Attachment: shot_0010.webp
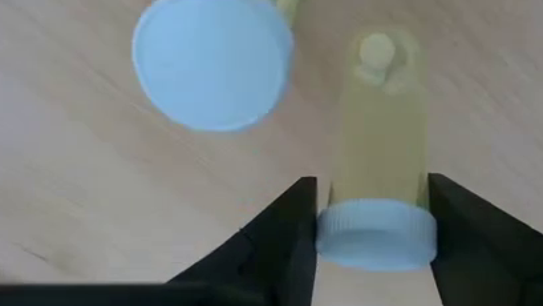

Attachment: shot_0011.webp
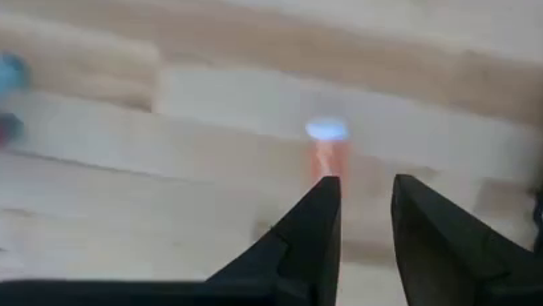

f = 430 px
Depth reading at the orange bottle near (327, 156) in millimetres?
Maybe 302 mm.

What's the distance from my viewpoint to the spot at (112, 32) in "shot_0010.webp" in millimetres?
Depth: 138 mm.

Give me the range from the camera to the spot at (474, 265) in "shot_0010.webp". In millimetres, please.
I'd estimate 72 mm.

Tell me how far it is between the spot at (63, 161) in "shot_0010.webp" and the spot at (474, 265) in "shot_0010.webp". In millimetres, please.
I get 151 mm.

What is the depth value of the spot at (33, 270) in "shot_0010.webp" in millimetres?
Roughly 288 mm from the viewpoint.

